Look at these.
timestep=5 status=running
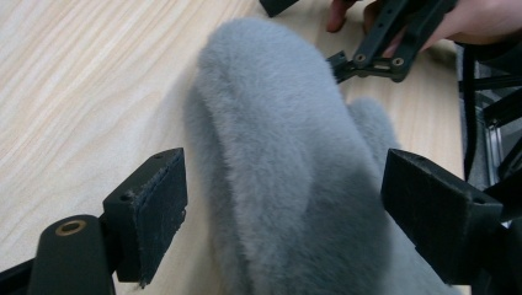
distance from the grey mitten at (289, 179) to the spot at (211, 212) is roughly six centimetres
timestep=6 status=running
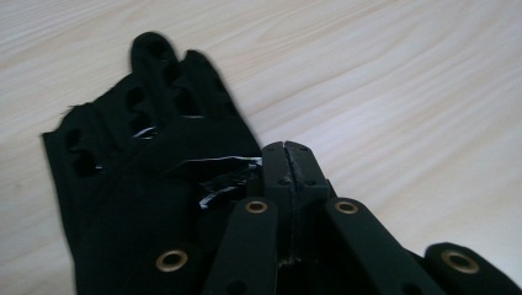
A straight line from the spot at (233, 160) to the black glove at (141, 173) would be four centimetres long.
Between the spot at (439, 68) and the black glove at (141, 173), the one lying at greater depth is the spot at (439, 68).
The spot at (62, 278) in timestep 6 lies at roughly twelve centimetres from the camera.
